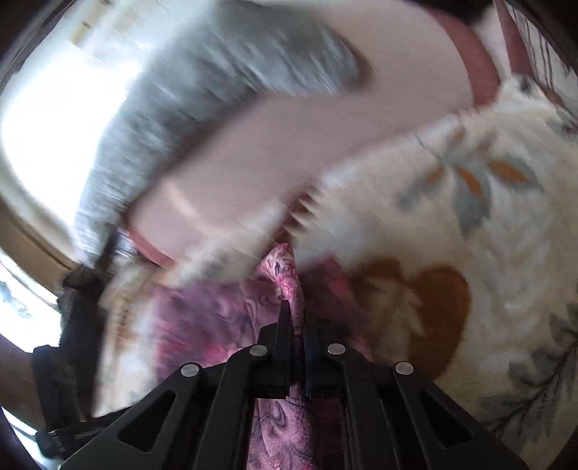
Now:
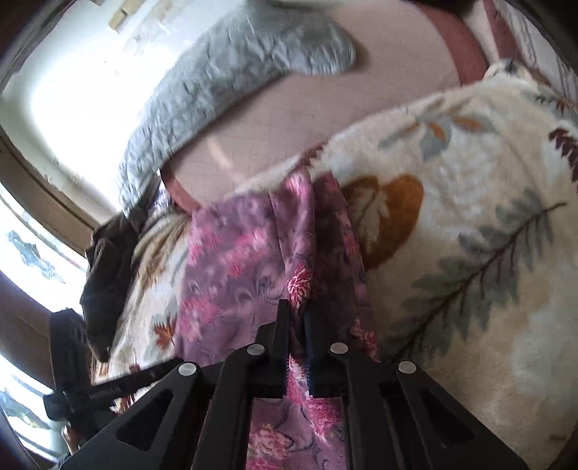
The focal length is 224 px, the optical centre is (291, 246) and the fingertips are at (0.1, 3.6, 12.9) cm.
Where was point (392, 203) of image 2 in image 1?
[427, 313]
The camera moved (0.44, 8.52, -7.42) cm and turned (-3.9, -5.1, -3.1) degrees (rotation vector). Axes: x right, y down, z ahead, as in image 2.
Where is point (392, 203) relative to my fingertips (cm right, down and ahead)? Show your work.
Match in image 1: (427, 313)
Lens distortion: too large to triangulate
Depth by eye: about 20.0 cm
Right of the camera: about 9.9 cm
Down from the camera: about -4.2 cm
From the fingertips = (right, down, depth) - fingertips = (9.9, -4.2, 20.0) - (0.1, 3.6, 12.9) = (9.8, -7.8, 7.1) cm
Between the fingers? no
